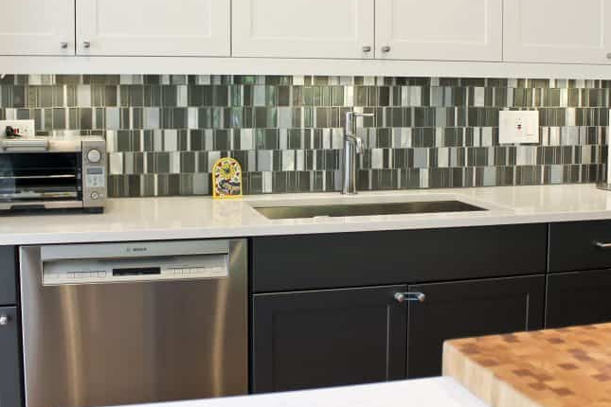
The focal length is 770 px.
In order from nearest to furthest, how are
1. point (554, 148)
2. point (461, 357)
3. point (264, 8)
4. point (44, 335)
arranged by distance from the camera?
point (461, 357)
point (44, 335)
point (264, 8)
point (554, 148)

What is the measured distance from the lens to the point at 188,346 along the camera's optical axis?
2212 mm

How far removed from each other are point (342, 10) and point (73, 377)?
141 centimetres

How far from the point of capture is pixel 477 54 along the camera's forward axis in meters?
2.72

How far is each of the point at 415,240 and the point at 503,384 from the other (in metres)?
1.39

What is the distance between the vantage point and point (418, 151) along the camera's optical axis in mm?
3044

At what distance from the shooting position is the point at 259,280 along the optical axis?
7.38 ft

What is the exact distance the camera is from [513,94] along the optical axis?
3.14 meters

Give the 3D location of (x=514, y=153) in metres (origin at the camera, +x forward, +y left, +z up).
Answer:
(3.19, -0.87, 0.21)

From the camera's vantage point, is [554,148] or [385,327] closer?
[385,327]

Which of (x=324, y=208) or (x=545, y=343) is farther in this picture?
(x=324, y=208)

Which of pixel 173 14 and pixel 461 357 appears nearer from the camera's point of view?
pixel 461 357

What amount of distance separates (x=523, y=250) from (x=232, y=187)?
1032 millimetres

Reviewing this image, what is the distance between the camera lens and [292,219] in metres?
2.58

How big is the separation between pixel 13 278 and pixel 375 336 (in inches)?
41.4

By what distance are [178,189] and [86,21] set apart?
710mm

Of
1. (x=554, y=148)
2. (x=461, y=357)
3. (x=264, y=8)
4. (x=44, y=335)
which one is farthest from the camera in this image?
(x=554, y=148)

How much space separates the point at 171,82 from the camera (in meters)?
2.75

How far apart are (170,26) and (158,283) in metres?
0.82

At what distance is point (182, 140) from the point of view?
2.79 metres

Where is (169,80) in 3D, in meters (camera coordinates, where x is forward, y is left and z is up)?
(2.75, 0.49, 0.44)

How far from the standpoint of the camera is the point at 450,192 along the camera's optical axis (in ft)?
9.85

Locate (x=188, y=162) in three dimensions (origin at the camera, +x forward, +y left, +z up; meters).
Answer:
(2.80, 0.42, 0.15)
